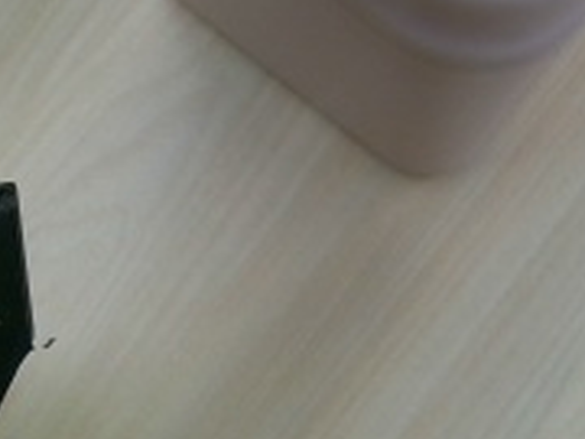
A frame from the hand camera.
| real distance pixel 355,95 to pixel 258,92 | 7.5 cm |
| pixel 79,121 to pixel 164,226 straight line | 5.4 cm |
| camera-to-pixel 258,92 distance | 26.9 cm |
| distance camera to pixel 151,395 | 25.7 cm |
| lens-to-pixel 482,4 distance | 11.9 cm |
| distance camera to pixel 76,30 | 28.0 cm |
| pixel 164,226 camera depth | 26.5 cm |
| straight-line distance pixel 76,30 to pixel 482,4 | 20.4 cm |
